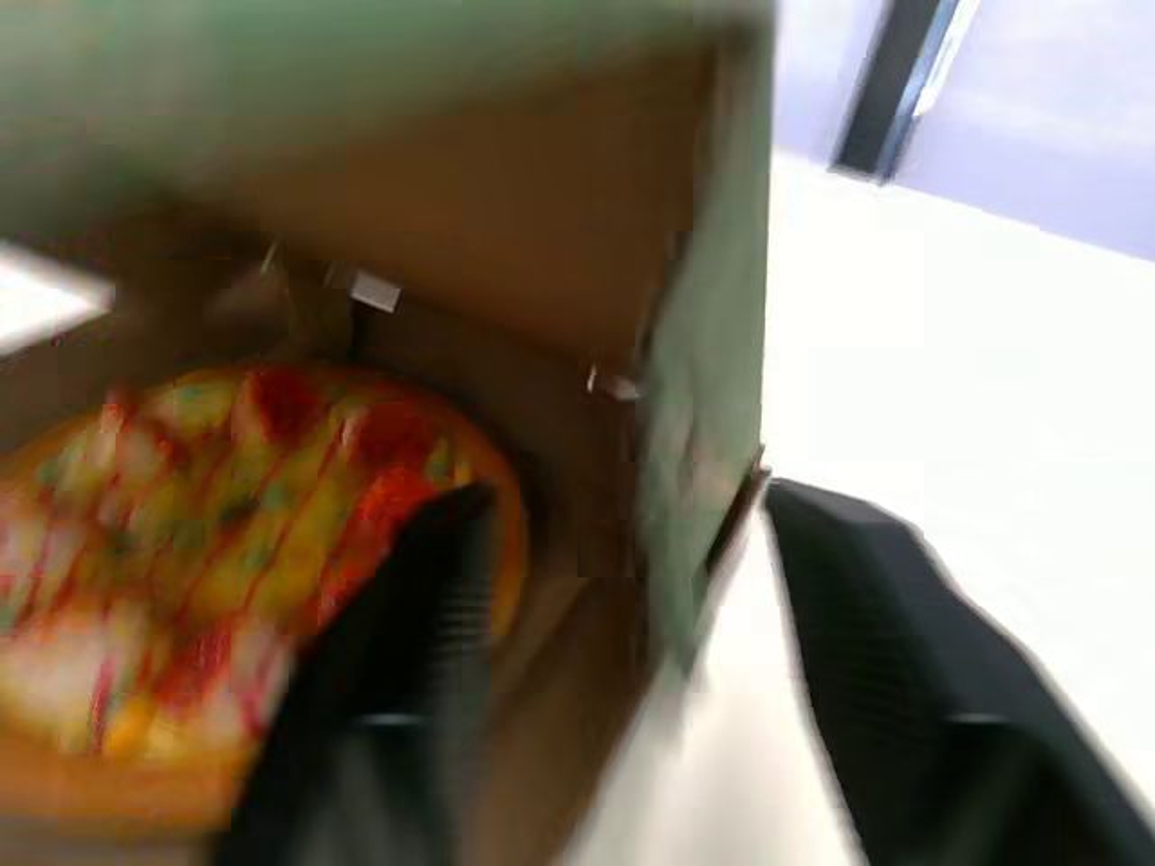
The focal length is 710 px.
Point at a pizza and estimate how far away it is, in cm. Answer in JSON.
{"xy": [210, 518], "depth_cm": 21.2}
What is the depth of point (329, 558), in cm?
20.0
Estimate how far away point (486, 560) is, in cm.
8.7
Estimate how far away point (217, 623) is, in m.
0.185
